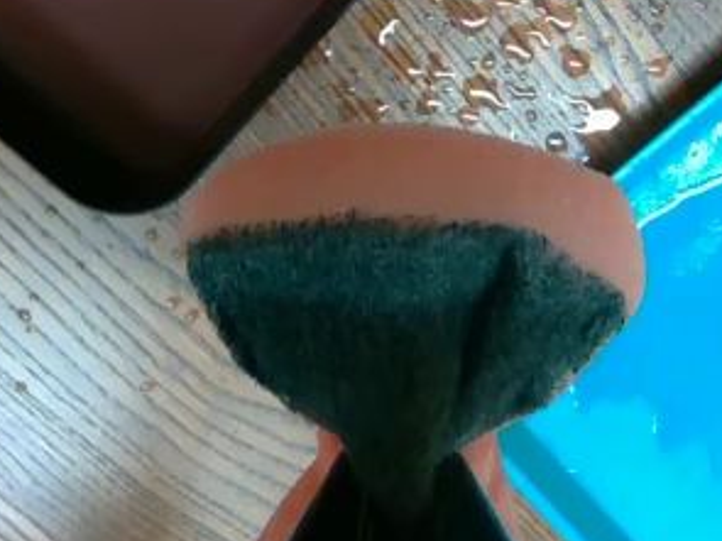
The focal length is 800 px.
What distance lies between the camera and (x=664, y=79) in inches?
10.12

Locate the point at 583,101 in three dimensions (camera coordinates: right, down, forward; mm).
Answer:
(75, -57, 259)

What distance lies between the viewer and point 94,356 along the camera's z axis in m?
0.285

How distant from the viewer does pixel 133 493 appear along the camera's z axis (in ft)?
0.992

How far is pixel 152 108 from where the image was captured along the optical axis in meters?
0.255

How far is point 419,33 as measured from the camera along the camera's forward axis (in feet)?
0.827

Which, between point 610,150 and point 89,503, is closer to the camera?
point 610,150

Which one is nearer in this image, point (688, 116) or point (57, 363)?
point (688, 116)

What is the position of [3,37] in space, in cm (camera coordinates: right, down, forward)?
(-11.1, -7.3, 24.7)

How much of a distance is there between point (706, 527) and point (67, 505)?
0.793 feet

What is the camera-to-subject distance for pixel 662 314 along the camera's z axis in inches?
11.00

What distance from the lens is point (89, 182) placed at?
0.245 meters

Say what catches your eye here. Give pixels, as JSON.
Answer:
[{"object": "sponge", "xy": [405, 282]}]

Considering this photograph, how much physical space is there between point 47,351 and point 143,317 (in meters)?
0.036

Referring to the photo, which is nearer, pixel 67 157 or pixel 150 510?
pixel 67 157

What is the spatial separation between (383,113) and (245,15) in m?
0.054

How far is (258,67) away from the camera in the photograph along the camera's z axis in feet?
0.825

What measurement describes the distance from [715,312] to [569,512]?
0.299ft
